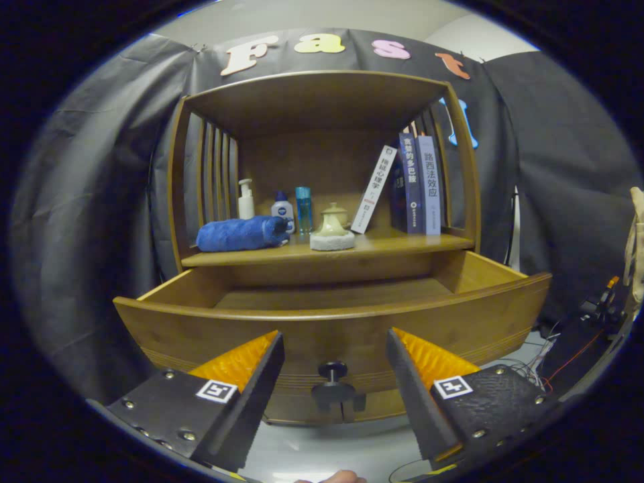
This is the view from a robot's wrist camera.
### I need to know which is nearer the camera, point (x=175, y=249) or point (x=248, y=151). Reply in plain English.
point (x=175, y=249)

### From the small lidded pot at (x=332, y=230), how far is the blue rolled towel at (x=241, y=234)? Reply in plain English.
Roughly 16.7 centimetres.

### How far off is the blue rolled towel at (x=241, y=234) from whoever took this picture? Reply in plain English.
Looks like 38.2 centimetres.

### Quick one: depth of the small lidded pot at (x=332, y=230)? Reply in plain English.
Somewhere near 35.0 centimetres.

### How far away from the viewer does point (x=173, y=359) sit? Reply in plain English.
17.9 centimetres or so.

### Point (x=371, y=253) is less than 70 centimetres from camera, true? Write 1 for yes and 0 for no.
1

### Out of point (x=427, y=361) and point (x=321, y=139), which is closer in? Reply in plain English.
Point (x=427, y=361), it seems.

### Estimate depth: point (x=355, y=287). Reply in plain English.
It's about 44.8 centimetres away.

